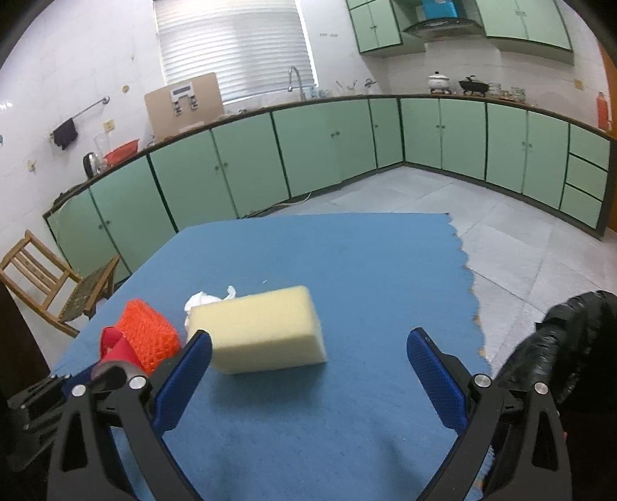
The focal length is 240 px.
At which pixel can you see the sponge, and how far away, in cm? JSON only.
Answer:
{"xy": [266, 336], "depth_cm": 13.9}

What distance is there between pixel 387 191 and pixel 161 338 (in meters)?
1.91

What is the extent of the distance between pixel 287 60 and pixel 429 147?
1.63 m

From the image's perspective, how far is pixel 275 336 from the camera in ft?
0.45

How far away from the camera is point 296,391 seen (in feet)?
0.56

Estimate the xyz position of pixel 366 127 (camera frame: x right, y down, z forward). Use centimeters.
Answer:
(51.4, -111.4, 194.3)

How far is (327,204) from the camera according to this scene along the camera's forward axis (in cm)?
179.2

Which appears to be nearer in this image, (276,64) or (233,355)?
(233,355)

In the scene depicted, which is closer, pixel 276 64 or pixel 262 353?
pixel 262 353

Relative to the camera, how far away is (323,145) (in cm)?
181.0

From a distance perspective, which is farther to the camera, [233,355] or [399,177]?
[399,177]

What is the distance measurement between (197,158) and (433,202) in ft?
5.37

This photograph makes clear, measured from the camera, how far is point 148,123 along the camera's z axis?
1448 mm

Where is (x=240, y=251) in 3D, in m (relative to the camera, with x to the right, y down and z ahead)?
(-0.107, 0.002, 0.374)

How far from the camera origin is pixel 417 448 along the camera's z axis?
0.11m

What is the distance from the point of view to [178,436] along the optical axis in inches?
5.43

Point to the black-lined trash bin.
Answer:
(577,347)

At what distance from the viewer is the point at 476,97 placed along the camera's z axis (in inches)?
51.68

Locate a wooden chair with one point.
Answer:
[52,284]

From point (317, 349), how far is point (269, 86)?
237.7 centimetres
